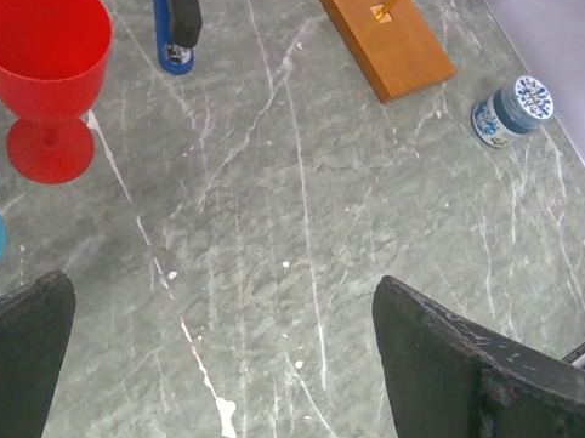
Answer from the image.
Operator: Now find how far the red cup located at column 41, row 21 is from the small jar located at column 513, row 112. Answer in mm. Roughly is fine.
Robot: 521
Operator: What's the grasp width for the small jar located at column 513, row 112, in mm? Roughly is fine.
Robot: 64
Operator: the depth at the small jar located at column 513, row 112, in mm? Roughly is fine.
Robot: 611
